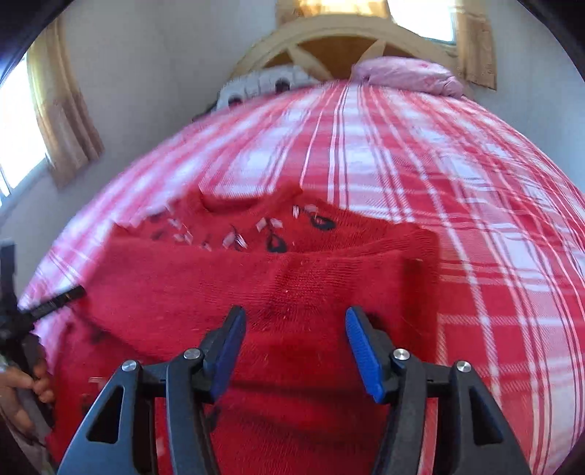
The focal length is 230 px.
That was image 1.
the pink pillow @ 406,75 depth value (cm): 74.3
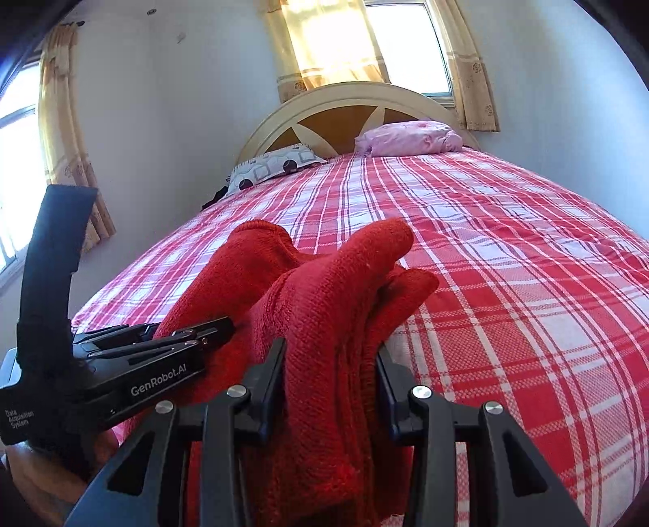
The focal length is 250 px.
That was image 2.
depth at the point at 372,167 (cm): 96.3
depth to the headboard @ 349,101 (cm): 140.7
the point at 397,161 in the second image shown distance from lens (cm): 98.2
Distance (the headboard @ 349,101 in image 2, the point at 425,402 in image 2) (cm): 184.8
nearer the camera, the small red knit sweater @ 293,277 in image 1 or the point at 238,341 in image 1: point at 238,341 in image 1
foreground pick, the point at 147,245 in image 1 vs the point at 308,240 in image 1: point at 308,240 in image 1
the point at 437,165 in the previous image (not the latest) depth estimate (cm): 27.1
